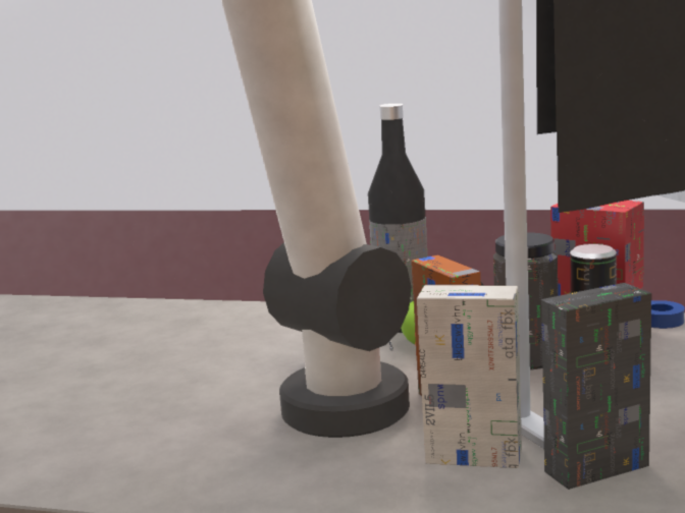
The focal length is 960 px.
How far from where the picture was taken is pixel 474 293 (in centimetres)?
87.1

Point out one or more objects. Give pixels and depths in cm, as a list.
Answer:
- box [596, 383]: 83.1 cm

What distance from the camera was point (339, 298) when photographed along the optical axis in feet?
3.077

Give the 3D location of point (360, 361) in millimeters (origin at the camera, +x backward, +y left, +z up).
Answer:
(-996, -19, -110)

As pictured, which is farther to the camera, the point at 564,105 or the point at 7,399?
the point at 7,399

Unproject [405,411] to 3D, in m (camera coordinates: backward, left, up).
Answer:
(-1.017, -0.067, -0.166)

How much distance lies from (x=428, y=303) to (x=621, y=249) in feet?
1.273

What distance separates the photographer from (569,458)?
838 millimetres

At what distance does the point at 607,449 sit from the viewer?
852 mm

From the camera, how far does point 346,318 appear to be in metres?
0.947

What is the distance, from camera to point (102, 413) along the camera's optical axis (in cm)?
109.2

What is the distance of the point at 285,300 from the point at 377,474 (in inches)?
8.15

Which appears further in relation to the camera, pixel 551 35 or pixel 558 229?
pixel 558 229

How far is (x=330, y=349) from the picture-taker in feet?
3.244

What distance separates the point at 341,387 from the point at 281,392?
0.071 metres

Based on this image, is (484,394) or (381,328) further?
(381,328)

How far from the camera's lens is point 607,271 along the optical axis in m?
1.099

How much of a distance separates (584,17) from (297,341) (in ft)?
1.932
